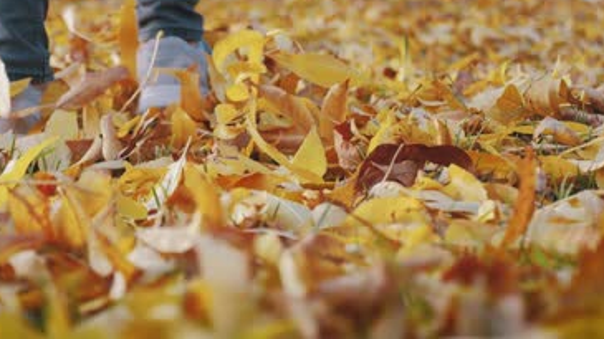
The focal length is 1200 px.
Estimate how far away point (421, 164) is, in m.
1.10
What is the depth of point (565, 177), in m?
1.07
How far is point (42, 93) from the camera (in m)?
1.34
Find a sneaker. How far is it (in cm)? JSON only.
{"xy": [171, 60], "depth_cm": 137.6}
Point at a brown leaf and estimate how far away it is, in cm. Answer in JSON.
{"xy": [407, 162], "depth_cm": 109.7}
